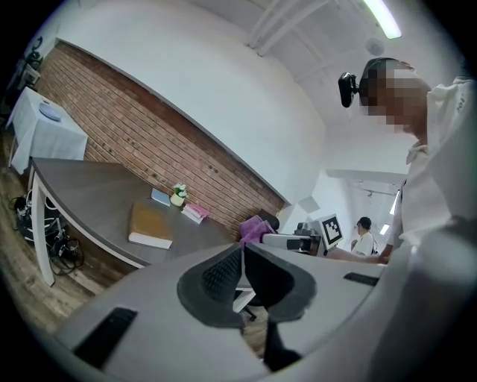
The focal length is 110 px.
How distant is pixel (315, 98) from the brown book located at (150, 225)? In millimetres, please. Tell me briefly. The distance from the brown book located at (150, 225) to pixel (315, 98) is 2470 mm.
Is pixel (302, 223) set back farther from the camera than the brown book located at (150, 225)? No.
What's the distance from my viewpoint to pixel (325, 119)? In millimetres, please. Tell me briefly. The distance from the camera to pixel (325, 119) is 1562 mm.
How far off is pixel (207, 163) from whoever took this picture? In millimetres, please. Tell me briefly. Pixel (207, 163) has a depth from the camera of 1052 mm.
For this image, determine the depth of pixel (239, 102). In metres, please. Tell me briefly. From the viewpoint of this photo, pixel (239, 102) is 0.955 m away.
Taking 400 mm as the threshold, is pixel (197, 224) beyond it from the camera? Yes.
